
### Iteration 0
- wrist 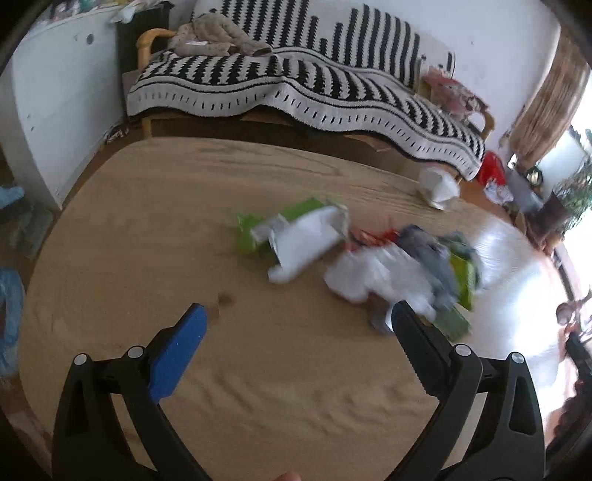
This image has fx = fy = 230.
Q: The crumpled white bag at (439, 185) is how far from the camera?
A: 343 millimetres
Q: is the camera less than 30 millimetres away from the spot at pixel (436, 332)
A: no

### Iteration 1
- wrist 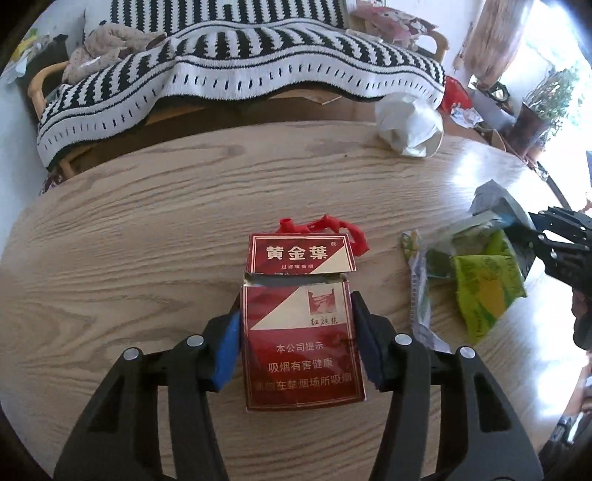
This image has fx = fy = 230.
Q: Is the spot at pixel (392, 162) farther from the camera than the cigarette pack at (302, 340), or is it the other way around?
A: the spot at pixel (392, 162)
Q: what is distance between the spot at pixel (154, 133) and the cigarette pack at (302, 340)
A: 739 millimetres
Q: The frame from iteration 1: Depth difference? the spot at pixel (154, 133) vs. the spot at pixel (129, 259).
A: 404 millimetres
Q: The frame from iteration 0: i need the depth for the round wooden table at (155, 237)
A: 235 millimetres
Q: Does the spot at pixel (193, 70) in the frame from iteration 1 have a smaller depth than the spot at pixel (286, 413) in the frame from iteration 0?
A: no
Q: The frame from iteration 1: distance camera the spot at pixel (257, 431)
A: 98 millimetres
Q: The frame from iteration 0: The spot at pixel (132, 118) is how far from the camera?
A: 666 millimetres
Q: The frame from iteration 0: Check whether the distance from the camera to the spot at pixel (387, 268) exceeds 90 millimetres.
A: yes
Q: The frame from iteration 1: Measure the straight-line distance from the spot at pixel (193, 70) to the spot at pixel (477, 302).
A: 725 millimetres
